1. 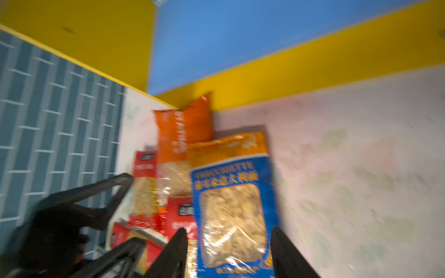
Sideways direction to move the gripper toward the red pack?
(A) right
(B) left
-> B
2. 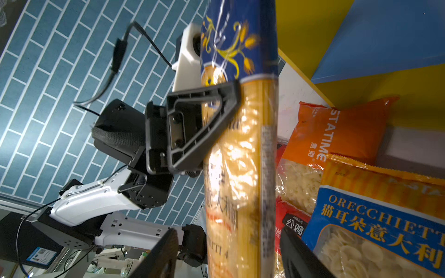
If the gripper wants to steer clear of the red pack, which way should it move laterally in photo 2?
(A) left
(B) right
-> A
